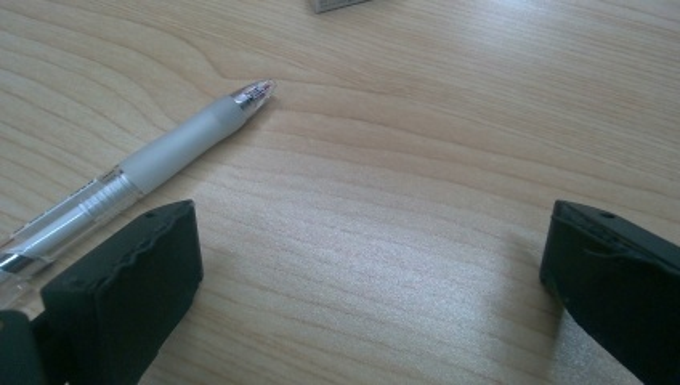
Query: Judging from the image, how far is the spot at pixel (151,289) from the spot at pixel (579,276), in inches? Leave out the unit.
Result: 3.4
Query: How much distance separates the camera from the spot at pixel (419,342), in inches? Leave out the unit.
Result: 3.5
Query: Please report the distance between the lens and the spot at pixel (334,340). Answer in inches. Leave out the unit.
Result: 3.5
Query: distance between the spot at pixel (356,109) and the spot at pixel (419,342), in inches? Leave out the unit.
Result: 3.0
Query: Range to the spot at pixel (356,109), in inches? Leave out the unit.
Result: 4.8
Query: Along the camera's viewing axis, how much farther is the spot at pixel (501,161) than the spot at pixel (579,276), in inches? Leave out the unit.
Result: 1.6
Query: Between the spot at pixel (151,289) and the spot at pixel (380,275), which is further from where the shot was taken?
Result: spot at pixel (380,275)
